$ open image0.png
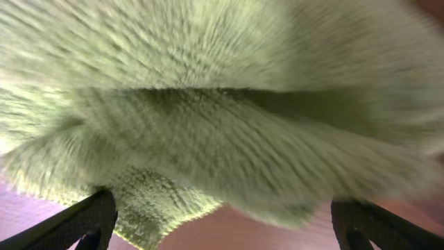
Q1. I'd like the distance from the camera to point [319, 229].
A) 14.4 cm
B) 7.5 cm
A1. A)

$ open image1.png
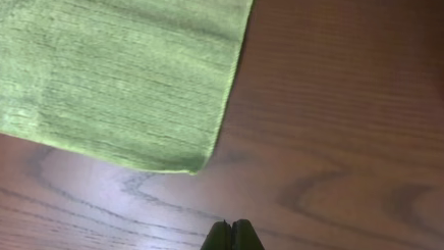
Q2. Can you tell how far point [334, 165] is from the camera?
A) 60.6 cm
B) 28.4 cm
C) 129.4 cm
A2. B)

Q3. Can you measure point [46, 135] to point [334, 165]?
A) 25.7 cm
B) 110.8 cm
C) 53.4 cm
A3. A)

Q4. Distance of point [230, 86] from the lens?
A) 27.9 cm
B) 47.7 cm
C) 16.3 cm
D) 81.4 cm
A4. A)

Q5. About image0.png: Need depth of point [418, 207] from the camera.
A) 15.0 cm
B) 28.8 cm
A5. A)

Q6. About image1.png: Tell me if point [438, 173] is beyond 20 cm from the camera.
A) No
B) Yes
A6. B)

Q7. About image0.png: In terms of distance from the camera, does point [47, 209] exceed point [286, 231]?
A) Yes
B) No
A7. B)

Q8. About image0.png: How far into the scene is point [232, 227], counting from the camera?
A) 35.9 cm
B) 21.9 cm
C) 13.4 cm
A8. C)

